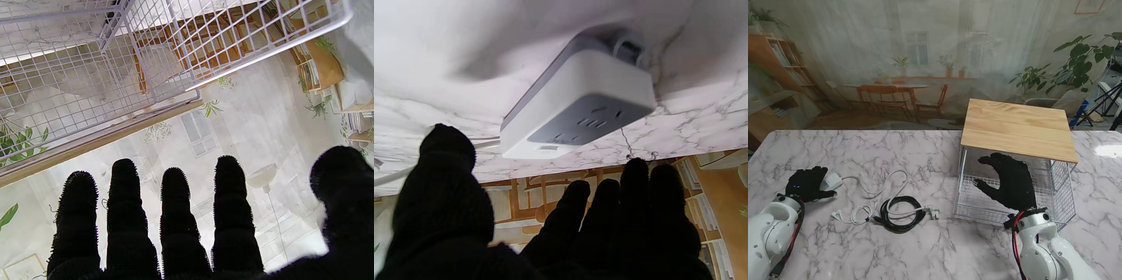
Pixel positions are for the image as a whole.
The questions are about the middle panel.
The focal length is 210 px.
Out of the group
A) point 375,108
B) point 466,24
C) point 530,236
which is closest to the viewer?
point 466,24

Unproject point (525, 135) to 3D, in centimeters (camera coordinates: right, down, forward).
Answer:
(-2.0, -0.2, 12.5)

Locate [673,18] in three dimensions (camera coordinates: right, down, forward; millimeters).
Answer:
(46, -49, 84)

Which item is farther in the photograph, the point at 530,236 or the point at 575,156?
the point at 530,236

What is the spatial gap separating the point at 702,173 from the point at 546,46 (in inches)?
28.38

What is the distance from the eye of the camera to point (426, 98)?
13.0 cm

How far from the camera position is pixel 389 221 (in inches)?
29.23

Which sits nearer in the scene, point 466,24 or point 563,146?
point 466,24

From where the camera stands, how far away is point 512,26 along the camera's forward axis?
0.085 m

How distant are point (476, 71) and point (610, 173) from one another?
60.6 centimetres

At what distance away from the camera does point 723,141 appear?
303mm

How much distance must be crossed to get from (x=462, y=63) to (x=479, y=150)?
0.512ft

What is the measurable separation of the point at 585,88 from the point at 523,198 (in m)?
0.638

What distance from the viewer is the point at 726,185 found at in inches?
23.85

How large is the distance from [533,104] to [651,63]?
0.221 ft

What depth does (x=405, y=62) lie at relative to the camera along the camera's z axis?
0.331ft

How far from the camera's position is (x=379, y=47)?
91mm

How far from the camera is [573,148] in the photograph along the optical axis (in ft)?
0.518

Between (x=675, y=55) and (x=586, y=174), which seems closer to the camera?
(x=675, y=55)

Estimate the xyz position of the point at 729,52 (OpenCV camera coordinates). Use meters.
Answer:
(0.089, -0.046, 0.106)

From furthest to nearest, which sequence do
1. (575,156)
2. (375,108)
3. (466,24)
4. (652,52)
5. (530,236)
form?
(530,236)
(575,156)
(375,108)
(652,52)
(466,24)

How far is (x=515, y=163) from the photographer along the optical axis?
0.320 m

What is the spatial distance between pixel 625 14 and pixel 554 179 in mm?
627
